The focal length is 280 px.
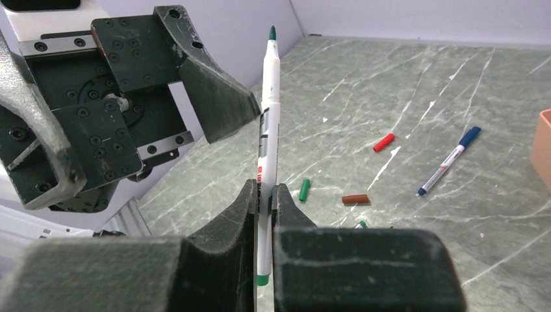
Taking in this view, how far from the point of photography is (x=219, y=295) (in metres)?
0.050

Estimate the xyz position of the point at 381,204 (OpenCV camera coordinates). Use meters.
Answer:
(0.155, 0.076, 0.433)

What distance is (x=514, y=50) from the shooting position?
500mm

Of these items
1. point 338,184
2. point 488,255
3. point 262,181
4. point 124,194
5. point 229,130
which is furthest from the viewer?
point 124,194

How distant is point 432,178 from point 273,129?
36.3cm

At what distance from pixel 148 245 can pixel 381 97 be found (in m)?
0.603

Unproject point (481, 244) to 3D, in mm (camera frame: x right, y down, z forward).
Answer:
(246, 110, 342)

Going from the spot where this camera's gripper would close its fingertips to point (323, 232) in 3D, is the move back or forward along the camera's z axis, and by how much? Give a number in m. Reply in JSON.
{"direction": "back", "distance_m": 0.114}

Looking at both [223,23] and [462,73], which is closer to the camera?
[462,73]

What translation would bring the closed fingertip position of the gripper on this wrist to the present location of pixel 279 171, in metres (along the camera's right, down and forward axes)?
(0.003, 0.015, 0.428)

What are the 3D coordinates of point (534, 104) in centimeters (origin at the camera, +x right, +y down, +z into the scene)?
(38.3, -7.5, 42.1)

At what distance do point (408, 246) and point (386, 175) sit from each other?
0.456 metres

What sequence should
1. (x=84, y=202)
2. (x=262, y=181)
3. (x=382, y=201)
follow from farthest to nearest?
(x=382, y=201) > (x=84, y=202) > (x=262, y=181)

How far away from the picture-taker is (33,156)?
14.2 centimetres

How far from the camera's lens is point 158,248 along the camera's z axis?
0.111ft

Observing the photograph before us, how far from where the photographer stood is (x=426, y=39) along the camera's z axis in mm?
628

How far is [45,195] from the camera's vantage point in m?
0.131

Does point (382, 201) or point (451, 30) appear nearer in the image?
point (382, 201)

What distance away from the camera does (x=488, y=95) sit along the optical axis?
0.466m

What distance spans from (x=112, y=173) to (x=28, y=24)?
10.3 centimetres

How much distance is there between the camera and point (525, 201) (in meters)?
0.348

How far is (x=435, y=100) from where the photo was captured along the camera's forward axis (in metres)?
0.511

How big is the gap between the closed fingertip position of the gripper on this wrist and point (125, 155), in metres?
0.095

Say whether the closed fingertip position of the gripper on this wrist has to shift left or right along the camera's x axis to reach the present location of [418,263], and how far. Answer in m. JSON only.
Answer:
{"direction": "right", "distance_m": 0.022}

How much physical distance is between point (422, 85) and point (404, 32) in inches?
7.70

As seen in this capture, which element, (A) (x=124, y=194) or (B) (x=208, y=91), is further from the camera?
(A) (x=124, y=194)

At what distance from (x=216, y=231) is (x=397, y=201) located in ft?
1.303
